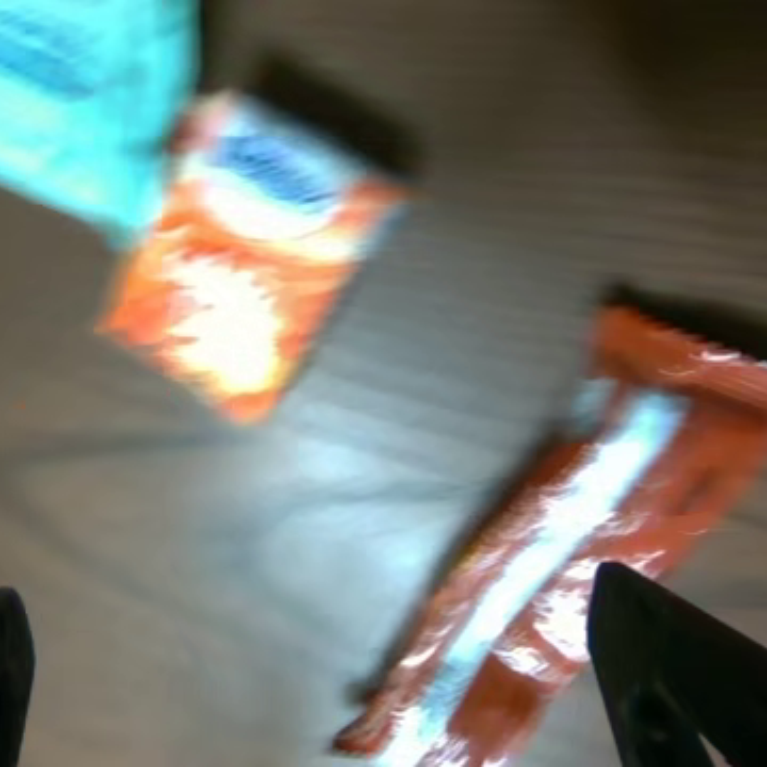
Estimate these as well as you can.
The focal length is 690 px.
| the teal packet at (45, 84) along-axis offset from the fingertips | 0.13 m |
| hand lateral shift for the teal packet at (45, 84) | 0.07 m left |
| tool tip to the orange packet at (243, 263) along axis | 0.10 m |
| required lateral move for the orange packet at (243, 263) | left |
